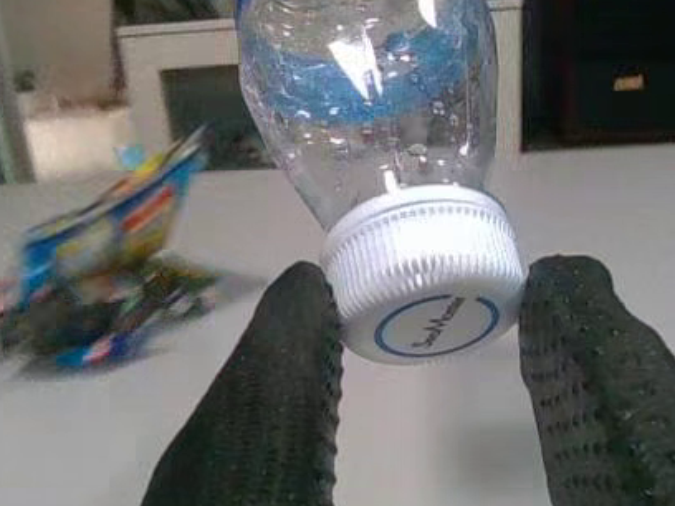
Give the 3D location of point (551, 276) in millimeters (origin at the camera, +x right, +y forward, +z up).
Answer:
(29, 90, -3)

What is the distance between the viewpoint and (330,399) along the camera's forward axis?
0.075 m

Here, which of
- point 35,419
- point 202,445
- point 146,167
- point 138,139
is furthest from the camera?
point 138,139

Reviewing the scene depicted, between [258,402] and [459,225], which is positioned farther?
[459,225]

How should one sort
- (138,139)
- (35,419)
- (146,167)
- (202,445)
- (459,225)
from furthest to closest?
1. (138,139)
2. (146,167)
3. (35,419)
4. (459,225)
5. (202,445)

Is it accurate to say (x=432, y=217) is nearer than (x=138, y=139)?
Yes

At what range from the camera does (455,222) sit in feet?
0.312

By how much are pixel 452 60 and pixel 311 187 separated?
3.5 centimetres

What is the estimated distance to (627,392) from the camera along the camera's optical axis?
2.56 inches

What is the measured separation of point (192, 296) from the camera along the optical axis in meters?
0.391

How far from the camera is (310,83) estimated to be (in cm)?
12.3

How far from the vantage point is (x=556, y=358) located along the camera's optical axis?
0.079m

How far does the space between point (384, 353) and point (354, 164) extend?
3.3 centimetres

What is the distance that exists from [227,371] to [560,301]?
1.64 inches

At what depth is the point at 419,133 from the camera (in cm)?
11.4

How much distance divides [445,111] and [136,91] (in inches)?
45.59

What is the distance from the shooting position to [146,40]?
1.154 m

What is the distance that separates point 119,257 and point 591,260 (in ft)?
1.084

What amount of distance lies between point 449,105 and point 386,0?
0.077 ft

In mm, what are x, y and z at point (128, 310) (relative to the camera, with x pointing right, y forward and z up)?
(-110, 361, -31)

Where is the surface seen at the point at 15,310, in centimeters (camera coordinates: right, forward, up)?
(-16.0, 34.1, -2.9)

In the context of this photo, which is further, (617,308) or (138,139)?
(138,139)

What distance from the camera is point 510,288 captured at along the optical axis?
94 millimetres
